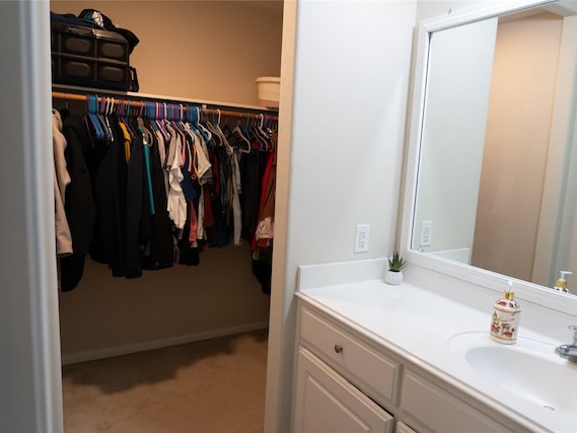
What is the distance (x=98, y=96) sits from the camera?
2350 mm

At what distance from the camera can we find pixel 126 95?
2469 millimetres

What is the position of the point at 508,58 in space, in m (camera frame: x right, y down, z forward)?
(0.85, -0.61, 1.59)

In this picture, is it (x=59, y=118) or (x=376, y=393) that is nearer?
(x=376, y=393)

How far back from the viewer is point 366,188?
1.83 m

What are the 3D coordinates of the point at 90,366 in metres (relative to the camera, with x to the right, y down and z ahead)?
(-1.30, 0.99, 2.77)

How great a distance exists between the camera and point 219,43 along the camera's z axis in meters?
3.07

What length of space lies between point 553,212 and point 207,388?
210cm

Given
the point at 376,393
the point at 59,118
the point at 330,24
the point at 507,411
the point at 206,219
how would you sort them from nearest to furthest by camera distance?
the point at 507,411, the point at 376,393, the point at 330,24, the point at 59,118, the point at 206,219

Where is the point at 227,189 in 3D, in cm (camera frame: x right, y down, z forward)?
(-39, -18, 269)

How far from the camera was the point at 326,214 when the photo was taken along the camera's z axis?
174 cm

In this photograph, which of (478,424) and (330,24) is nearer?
(478,424)

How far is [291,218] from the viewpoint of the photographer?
5.45 feet

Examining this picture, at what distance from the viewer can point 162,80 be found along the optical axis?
2889 millimetres

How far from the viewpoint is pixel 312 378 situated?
1.64 meters

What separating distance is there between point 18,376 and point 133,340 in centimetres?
298

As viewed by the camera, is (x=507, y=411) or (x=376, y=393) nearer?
(x=507, y=411)

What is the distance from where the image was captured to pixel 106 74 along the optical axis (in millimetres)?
2320

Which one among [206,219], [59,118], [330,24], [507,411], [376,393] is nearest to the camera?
[507,411]

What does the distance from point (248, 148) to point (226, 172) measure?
0.22m

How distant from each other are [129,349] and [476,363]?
2467 mm

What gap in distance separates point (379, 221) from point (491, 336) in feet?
2.34

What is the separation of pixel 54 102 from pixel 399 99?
74.6 inches
